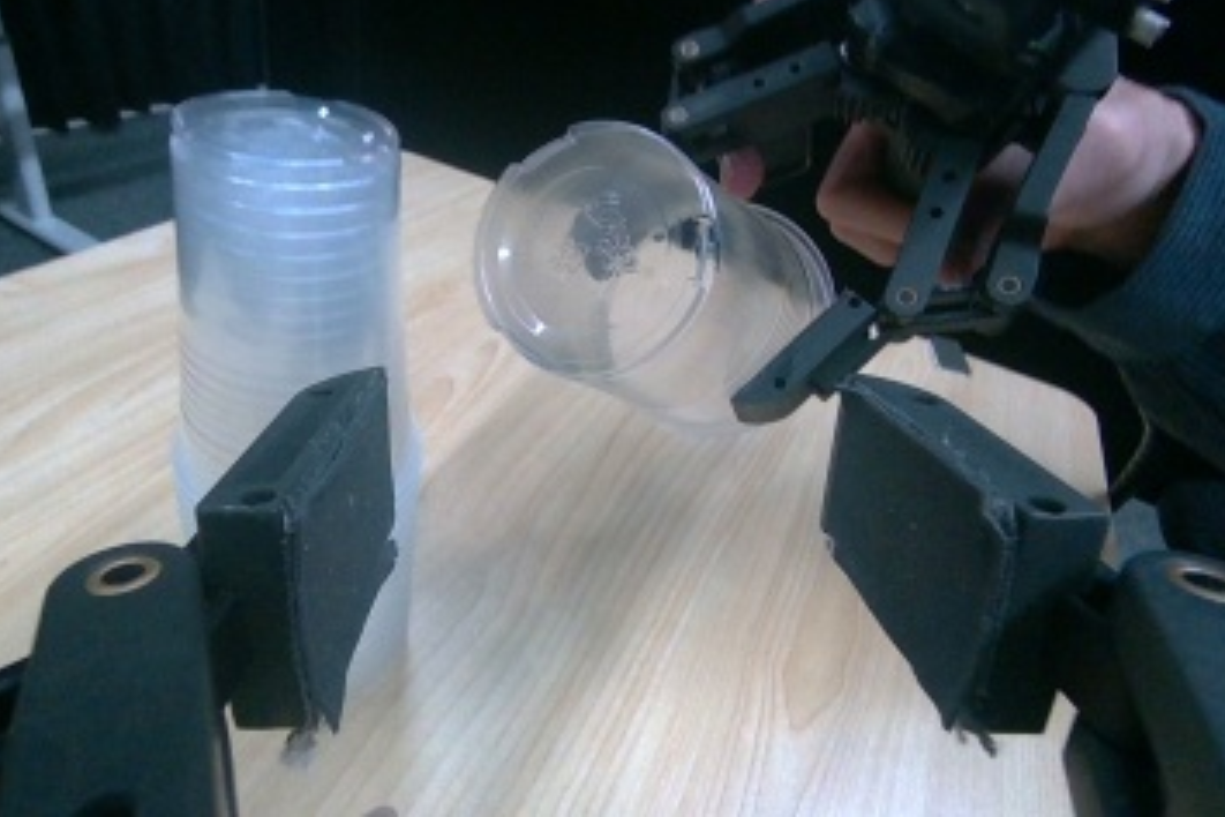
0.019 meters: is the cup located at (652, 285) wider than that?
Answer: Yes.
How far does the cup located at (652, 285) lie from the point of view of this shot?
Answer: 5.5 inches.
